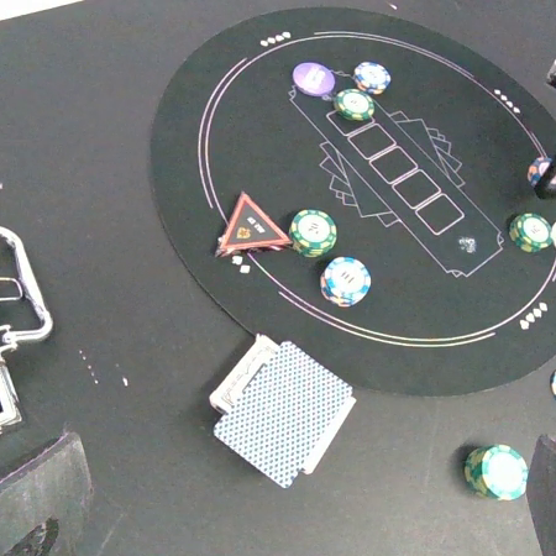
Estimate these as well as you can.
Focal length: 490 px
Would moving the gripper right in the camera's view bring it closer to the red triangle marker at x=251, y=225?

No

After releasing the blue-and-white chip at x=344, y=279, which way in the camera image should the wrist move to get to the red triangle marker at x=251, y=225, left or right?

Left

